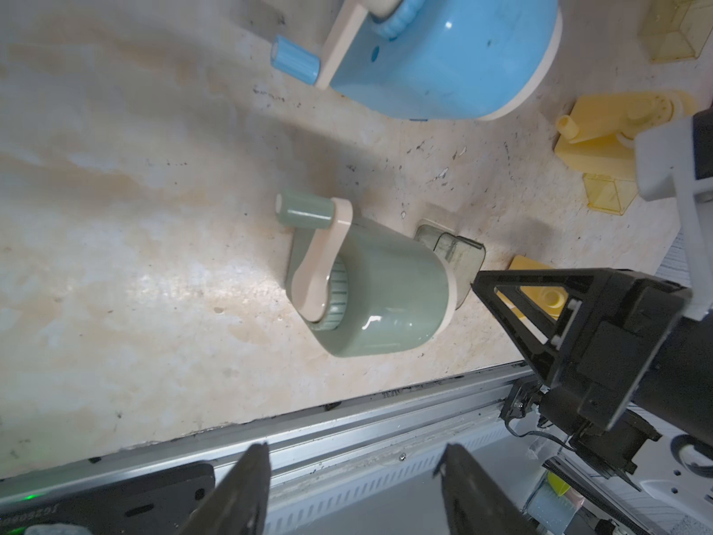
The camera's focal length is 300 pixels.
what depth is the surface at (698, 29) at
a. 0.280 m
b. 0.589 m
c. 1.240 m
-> a
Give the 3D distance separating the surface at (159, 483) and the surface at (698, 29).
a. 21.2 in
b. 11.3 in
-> a
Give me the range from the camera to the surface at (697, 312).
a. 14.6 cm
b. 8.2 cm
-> a
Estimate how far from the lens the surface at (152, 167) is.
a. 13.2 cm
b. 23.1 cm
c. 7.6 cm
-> a
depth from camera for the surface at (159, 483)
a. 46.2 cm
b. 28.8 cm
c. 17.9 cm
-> c
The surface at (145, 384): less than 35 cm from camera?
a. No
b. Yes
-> b
